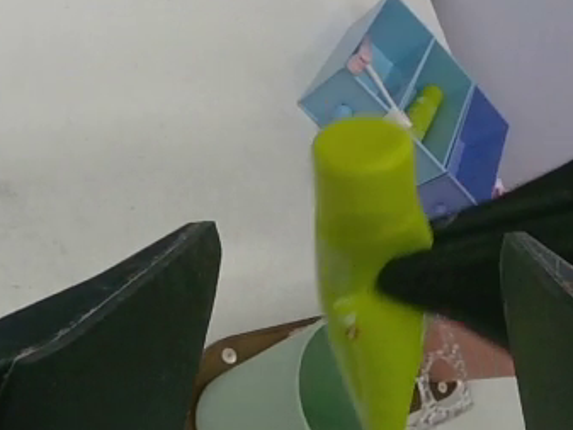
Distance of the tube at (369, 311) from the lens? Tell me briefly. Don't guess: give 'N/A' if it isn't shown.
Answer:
It's about 20.5 cm away.
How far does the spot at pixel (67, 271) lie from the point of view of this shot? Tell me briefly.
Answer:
I'd estimate 47.9 cm.
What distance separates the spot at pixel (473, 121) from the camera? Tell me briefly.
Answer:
Roughly 77.5 cm.
